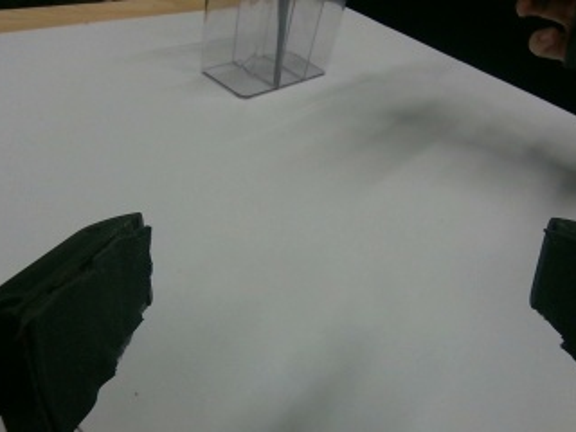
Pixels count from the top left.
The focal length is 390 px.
Report the depth difference of the spot at pixel x=436, y=76 with respect to the spot at pixel x=126, y=249.
415 mm.
Could you work out the distance between the spot at pixel x=126, y=249 and the spot at pixel x=222, y=170?
196 mm.
Compare the depth of the spot at pixel x=488, y=85 and the spot at pixel x=510, y=314; which is closer to the camera?
The spot at pixel x=510, y=314.
What's the as-the-crow-flies distance from the spot at pixel x=488, y=85 to the spot at pixel x=436, y=76?
85 mm.
